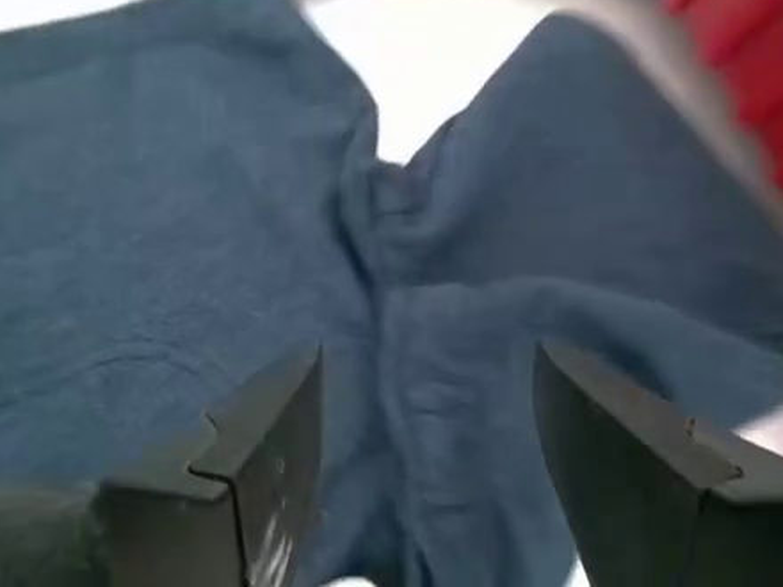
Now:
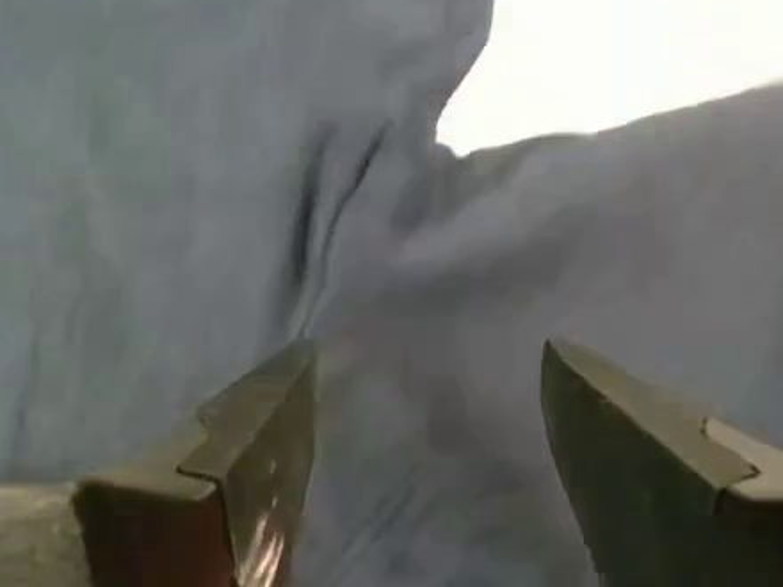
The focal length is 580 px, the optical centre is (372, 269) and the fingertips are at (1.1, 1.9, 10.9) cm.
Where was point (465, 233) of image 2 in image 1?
[439, 211]
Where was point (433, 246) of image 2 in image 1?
[426, 228]
